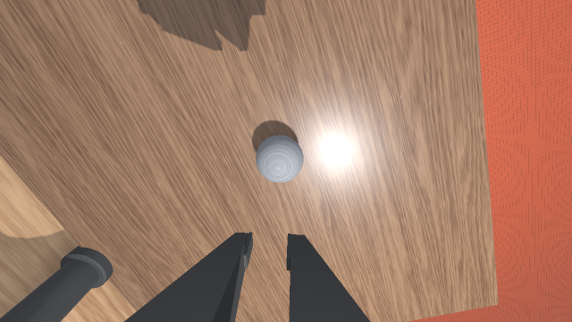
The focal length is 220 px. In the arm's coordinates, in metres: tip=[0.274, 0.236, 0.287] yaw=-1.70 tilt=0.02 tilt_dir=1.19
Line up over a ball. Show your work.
Ball: pixel (279, 158)
Spot straight below the gripper: (288, 129)
Gap right in the picture ≈ -0.009 m
Gap up in the picture ≈ -0.022 m
Picture right, in the arm's axes = (cos(yaw), sin(yaw)) = (cos(-1.70), sin(-1.70)) = (-0.129, -0.992)
Picture up, in the arm's axes = (-sin(yaw), cos(yaw)) = (0.992, -0.129)
Move = gap right × picture right + gap up × picture up = -0.009 × (-0.129, -0.992) + (-0.022) × (0.992, -0.129) = (-0.021, 0.012) m
Target = tip + move = (0.274, 0.236) + (-0.021, 0.012) = (0.253, 0.248) m
Distance to move = √((-0.021)² + 0.012²) = 0.024 m
Lined up to begin with (within 0.02 m)? 0.024 ≥ 0.02, so no
